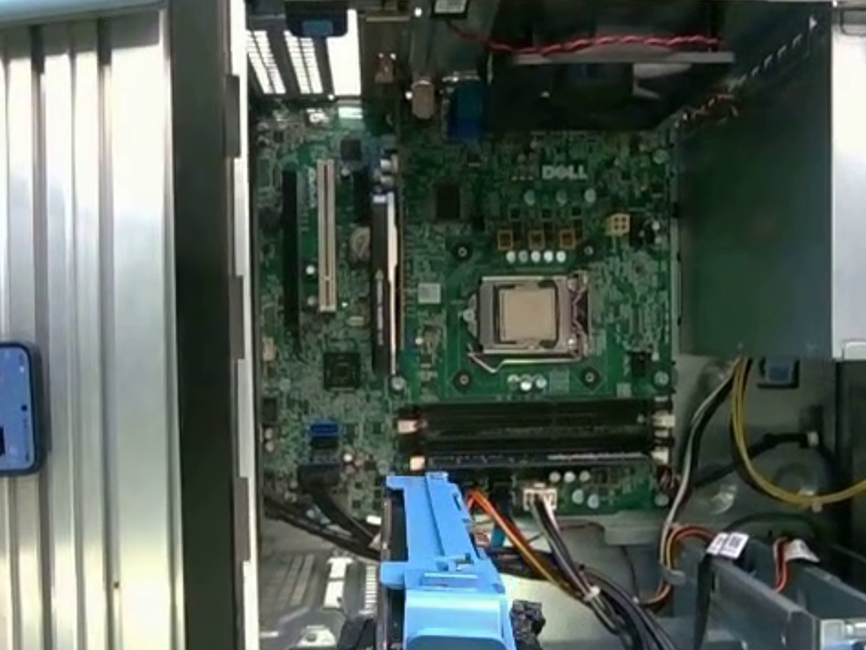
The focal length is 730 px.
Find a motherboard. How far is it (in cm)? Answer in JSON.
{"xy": [465, 286], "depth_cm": 42.3}
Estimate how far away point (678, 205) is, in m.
0.43
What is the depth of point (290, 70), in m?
0.37
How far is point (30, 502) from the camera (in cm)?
43.7
